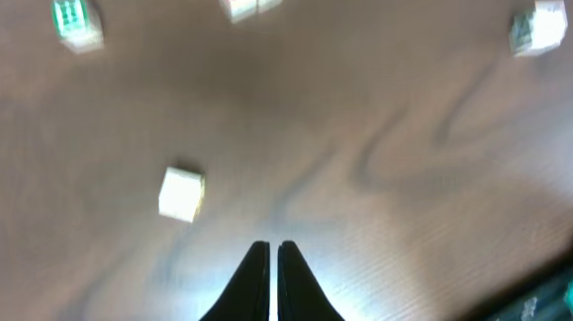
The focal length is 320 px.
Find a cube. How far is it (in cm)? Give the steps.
Pixel: (76, 19)
Edges: (55, 28), (99, 19)
Apparent span = √((99 − 55)² + (28 − 19)²) = 45 px
True span ≈ 3.9 cm
Distance = focal length × true span / apparent span = 320 × 3.9 / 45 = 27.7 cm
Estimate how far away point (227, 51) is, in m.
0.33
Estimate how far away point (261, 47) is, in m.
0.33
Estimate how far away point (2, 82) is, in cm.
30.9
